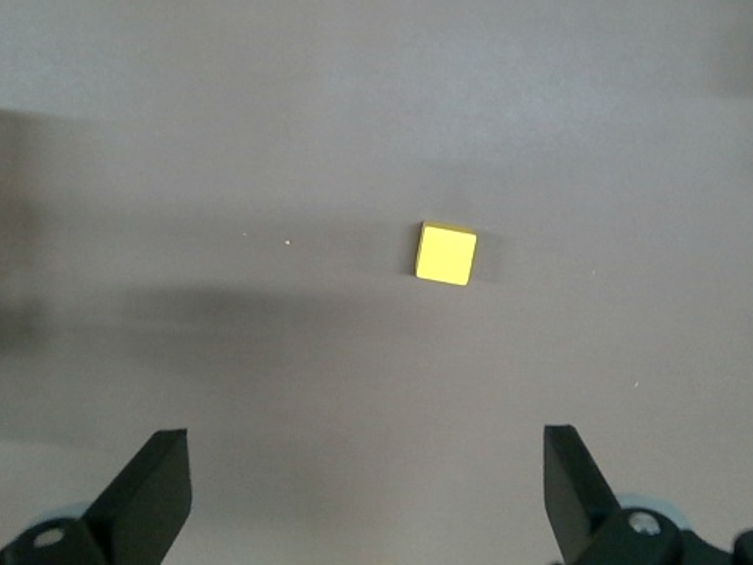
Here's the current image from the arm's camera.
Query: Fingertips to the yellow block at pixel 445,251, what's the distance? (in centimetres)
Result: 40.4 cm
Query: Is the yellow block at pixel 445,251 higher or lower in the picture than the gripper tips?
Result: higher
